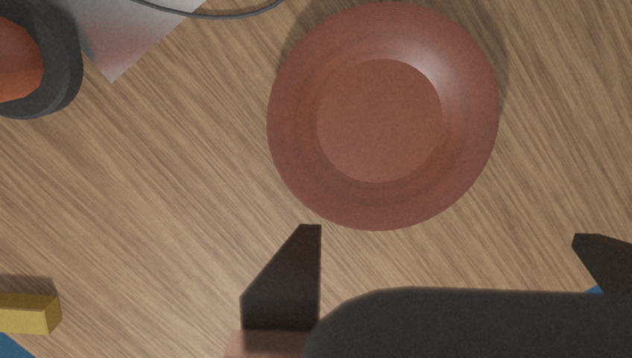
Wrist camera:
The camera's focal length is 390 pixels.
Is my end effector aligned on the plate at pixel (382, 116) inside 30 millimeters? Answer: Yes
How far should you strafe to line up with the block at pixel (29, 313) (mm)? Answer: left: 300
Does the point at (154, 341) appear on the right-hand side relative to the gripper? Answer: No
